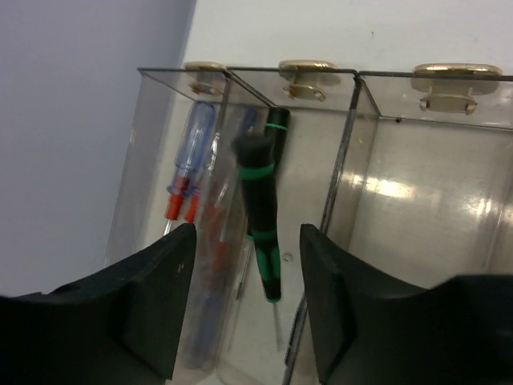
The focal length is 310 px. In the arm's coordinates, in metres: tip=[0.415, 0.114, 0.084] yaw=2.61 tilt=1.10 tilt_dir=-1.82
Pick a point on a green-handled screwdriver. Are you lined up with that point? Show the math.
Green-handled screwdriver: pixel (253, 150)
Spot straight below the gripper: (305, 234)
Error right in the picture ≈ 0.021 m (measured in the arm's xy plane; from this camera angle, the point appears left of the landing spot)
Error up in the picture ≈ 0.030 m
Picture right, in the arm's axes = (cos(yaw), sin(yaw)) = (cos(2.61), sin(2.61)) = (-0.862, 0.507)
Picture up, in the arm's axes = (-sin(yaw), cos(yaw)) = (-0.507, -0.862)
Move = error right · picture right + error up · picture up = 0.021 · (-0.862, 0.507) + 0.030 · (-0.507, -0.862) = (-0.033, -0.015) m
New position = tip + move = (0.415, 0.114) + (-0.033, -0.015) = (0.382, 0.099) m
Distance to move = √((-0.033)² + (-0.015)²) = 0.036 m
Lined up (within 0.02 m)? 0.036 ≥ 0.02, so no
